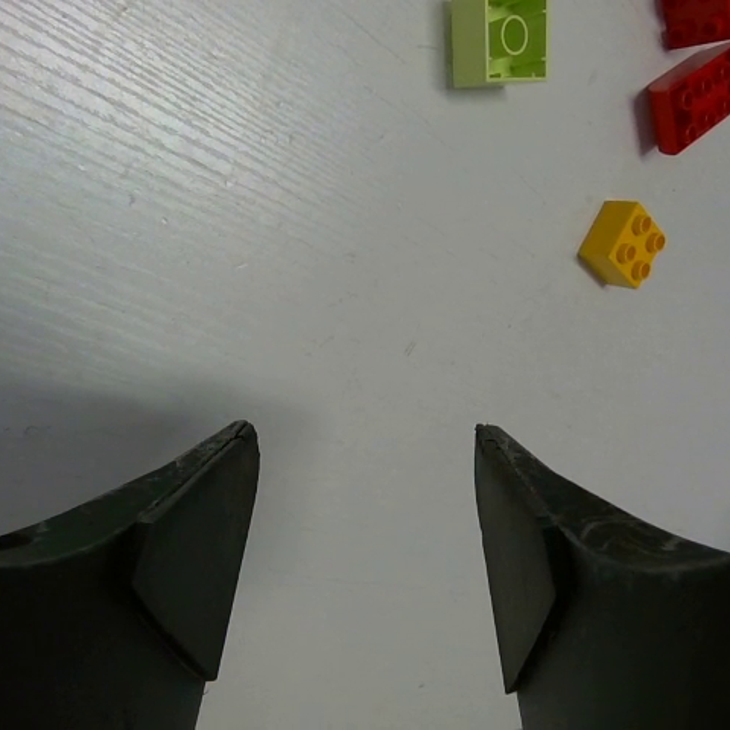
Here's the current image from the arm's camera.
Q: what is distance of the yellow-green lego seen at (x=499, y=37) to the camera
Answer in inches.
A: 8.5
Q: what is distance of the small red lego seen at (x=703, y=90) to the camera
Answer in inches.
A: 11.1
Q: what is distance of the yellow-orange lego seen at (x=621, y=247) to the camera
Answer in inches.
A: 11.2
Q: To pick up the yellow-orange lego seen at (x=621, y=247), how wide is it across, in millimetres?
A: 36
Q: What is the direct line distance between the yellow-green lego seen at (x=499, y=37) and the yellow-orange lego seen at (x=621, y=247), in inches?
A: 4.6
